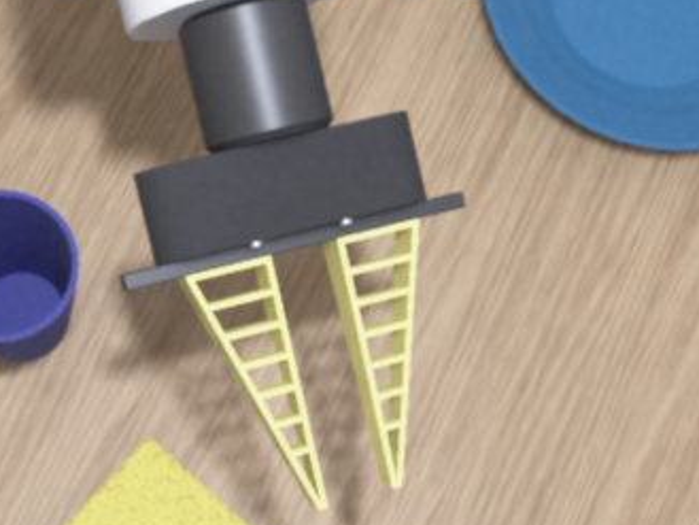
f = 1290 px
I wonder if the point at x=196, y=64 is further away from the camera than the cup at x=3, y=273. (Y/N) N
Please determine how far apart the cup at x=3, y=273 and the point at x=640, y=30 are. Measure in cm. 36.8cm
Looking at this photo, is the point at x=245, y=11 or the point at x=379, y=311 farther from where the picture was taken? the point at x=379, y=311
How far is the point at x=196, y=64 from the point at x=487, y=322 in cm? 27.5cm
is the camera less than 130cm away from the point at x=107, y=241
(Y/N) Y
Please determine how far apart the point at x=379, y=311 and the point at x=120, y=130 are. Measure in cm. 16.6cm
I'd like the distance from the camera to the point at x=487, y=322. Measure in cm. 67.6cm
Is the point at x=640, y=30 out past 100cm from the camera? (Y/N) N
